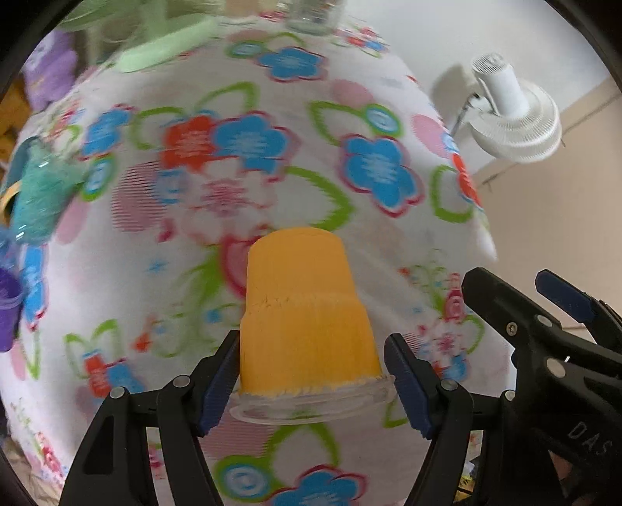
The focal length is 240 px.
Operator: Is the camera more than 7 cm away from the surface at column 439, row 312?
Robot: yes
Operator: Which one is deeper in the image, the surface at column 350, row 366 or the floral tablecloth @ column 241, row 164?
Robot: floral tablecloth @ column 241, row 164
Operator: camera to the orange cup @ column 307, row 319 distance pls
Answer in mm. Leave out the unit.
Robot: 92
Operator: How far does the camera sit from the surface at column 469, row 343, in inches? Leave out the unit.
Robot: 7.1
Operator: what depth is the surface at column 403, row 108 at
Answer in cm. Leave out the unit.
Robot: 21.4
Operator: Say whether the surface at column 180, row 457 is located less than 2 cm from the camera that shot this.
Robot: no
